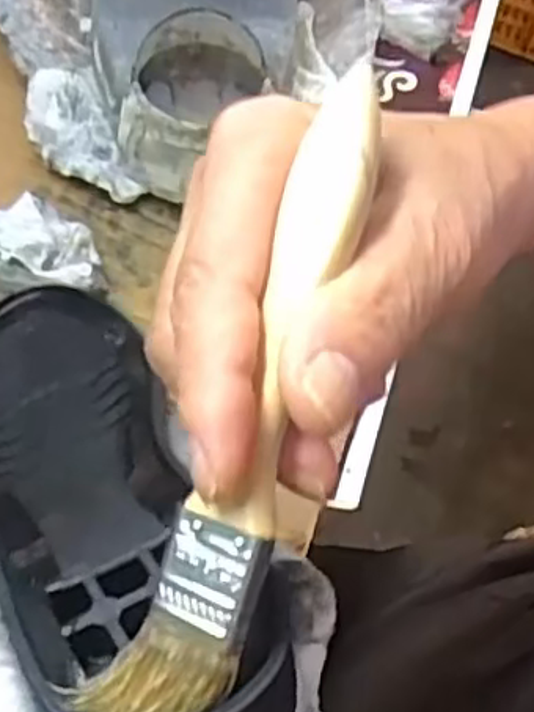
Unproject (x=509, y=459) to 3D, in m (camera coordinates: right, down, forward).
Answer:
(0.365, 0.158, 1.376)

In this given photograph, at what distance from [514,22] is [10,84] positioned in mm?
1267

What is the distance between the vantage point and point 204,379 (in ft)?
0.586

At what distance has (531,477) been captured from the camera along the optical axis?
138.6 centimetres

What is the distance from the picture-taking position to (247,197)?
190mm

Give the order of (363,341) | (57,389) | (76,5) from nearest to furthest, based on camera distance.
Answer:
1. (363,341)
2. (57,389)
3. (76,5)

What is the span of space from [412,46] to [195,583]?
45.0cm

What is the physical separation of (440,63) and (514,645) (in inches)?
13.73

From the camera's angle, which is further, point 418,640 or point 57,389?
point 418,640

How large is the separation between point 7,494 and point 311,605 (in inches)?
3.99

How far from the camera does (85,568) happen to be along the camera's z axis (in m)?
0.226

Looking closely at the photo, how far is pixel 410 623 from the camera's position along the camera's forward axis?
45.9 centimetres

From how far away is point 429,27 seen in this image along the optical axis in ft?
1.822

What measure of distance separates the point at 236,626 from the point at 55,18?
0.448 m

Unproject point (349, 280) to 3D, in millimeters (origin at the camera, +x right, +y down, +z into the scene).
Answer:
(16, -15, 183)

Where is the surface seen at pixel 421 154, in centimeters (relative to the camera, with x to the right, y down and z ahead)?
(3.4, -4.4, 20.6)

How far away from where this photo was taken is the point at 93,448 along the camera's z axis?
276 mm

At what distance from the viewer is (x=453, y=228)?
201 millimetres

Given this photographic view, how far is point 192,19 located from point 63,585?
32.0 cm

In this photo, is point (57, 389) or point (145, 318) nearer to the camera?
point (57, 389)

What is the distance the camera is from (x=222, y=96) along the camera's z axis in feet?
1.581

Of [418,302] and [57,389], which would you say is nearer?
[418,302]

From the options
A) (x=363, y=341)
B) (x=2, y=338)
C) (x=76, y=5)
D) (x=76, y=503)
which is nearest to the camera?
(x=363, y=341)
